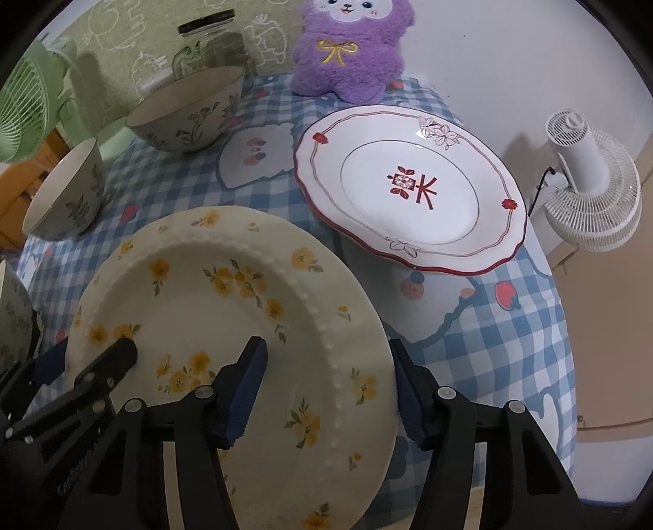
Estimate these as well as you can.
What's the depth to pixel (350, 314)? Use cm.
~10.6cm
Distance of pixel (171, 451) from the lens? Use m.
~0.098m
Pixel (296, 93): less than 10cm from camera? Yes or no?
no
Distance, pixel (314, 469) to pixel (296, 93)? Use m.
~0.361m
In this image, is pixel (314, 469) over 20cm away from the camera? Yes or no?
no
